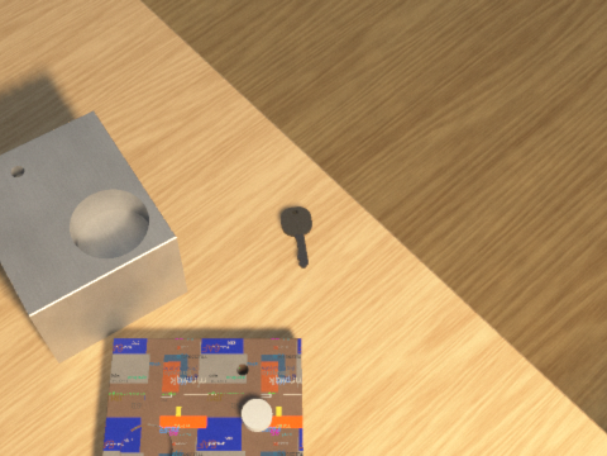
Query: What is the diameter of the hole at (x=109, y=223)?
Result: 49 mm.
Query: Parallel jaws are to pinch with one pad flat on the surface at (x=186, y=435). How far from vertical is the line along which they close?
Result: 0 degrees.
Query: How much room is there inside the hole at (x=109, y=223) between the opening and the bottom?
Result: 25 mm.
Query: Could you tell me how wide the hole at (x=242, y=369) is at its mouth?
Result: 8 mm.
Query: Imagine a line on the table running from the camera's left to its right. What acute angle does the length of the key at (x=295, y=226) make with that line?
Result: 82 degrees.
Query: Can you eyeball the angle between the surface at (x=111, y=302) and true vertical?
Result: 0 degrees.
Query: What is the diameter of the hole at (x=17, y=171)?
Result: 9 mm.
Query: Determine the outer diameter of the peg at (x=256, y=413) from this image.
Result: 19 mm.
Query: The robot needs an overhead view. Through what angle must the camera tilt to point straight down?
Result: 29 degrees.
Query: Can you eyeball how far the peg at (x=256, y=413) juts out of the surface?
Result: 7 mm.
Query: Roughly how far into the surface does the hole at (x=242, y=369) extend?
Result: 14 mm.
